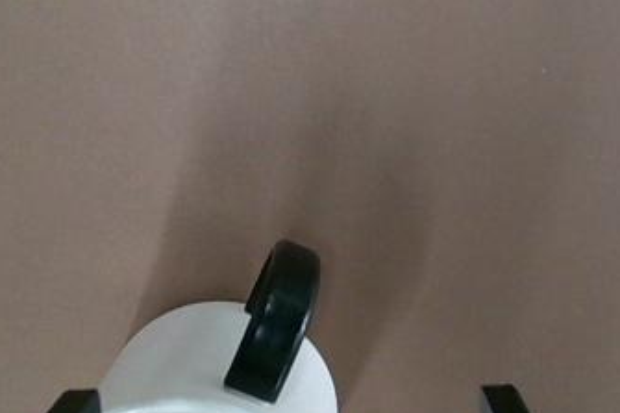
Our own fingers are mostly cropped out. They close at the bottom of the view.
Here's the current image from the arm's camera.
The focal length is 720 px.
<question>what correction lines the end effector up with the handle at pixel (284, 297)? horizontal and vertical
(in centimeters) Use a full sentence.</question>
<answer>In the plane normal to the approach direction, the tool must move to align with the handle at pixel (284, 297) by 0.5 cm to the left and 1.0 cm up.</answer>
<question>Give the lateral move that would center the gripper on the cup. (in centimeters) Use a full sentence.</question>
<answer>The lateral move that lines the hand up with the cup is 2.4 cm to the left.</answer>
